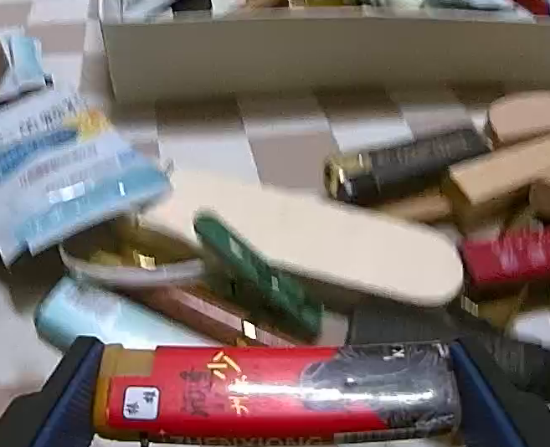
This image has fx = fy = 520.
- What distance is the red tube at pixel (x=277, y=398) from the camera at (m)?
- The depth is 0.10 m.
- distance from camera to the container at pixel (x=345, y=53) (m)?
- 0.24 m.
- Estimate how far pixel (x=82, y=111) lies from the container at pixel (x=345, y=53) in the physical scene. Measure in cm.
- Straight line: 12 cm.
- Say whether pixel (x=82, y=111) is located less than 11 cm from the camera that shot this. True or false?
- false
